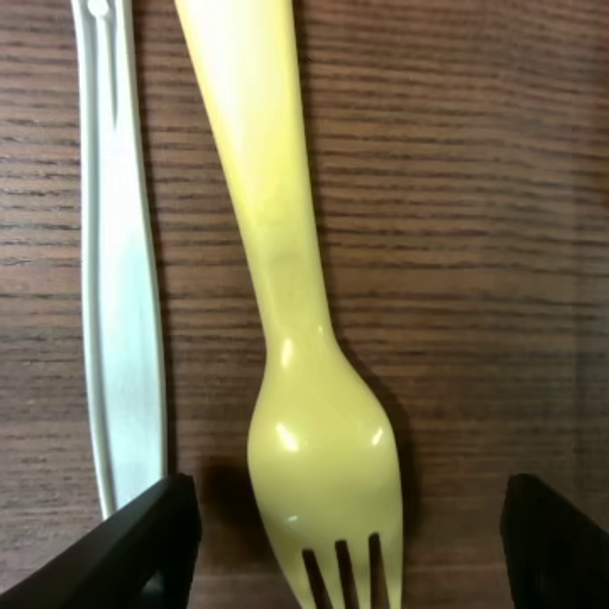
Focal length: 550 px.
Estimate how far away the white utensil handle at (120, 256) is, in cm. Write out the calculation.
True span ≈ 1.2 cm
Edges: (81, 260), (152, 254)
Span in the image = √((152 - 81)² + (260 - 254)²) = 71 px
Distance from the camera = focal length × true span / span in the image = 550 × 1.2 / 71 = 9.3 cm
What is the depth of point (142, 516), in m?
0.07
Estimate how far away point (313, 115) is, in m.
0.10
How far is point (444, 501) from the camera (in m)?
0.11
